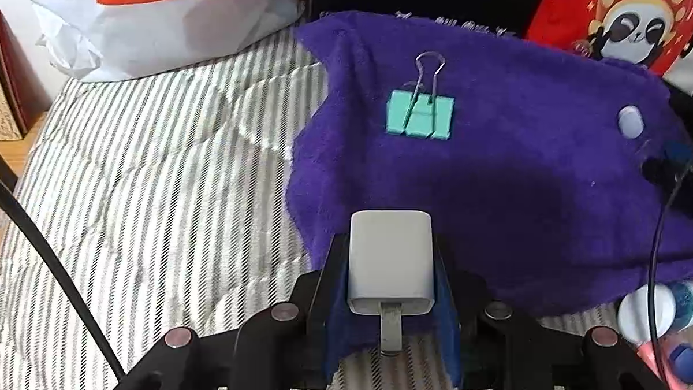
(1) To bring the camera into contact with one of the white charger at (x=391, y=260) or the green binder clip at (x=421, y=113), which needs less travel?
Solution: The white charger
(2) Suppose you list the objects from nearest to farthest relative to the camera. Is the white charger at (x=391, y=260) listed earlier than the green binder clip at (x=421, y=113)?
Solution: Yes
